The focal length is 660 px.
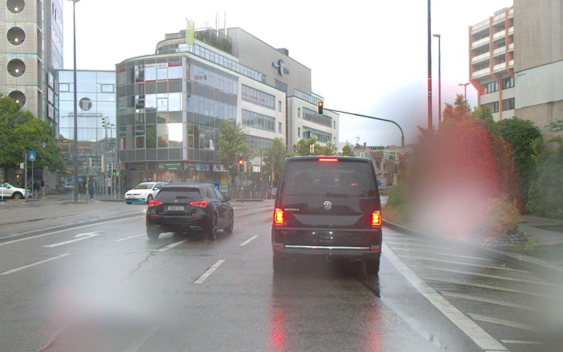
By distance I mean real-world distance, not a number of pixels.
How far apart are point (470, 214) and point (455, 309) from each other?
29.3 ft

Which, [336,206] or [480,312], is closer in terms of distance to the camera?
[480,312]

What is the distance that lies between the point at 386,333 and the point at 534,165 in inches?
799

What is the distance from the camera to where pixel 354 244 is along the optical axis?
34.9 ft

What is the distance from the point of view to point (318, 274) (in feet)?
35.0

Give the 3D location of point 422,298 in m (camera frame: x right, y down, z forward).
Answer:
(1.89, 1.57, 8.87)

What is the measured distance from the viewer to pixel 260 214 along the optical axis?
1079cm

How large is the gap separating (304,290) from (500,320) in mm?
3658

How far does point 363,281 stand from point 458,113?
9663 mm

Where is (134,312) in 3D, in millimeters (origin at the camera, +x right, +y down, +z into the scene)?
(-1729, 1532, 7690)

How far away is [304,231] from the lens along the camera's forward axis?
10.7 metres

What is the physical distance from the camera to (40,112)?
257 ft

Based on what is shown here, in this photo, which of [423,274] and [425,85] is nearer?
[423,274]

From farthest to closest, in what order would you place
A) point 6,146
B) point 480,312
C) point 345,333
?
point 6,146
point 345,333
point 480,312

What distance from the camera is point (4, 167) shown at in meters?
69.7

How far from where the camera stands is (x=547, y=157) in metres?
25.3

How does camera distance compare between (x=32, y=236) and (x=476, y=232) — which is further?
(x=32, y=236)

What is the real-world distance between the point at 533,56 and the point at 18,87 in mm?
61560

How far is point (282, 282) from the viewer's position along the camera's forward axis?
34.8 ft

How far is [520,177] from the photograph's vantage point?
28441mm

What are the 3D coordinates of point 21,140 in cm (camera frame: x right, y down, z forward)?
(-2834, -365, 7098)

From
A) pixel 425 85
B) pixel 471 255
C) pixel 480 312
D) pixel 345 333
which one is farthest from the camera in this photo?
pixel 425 85

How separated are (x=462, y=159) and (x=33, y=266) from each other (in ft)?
38.4
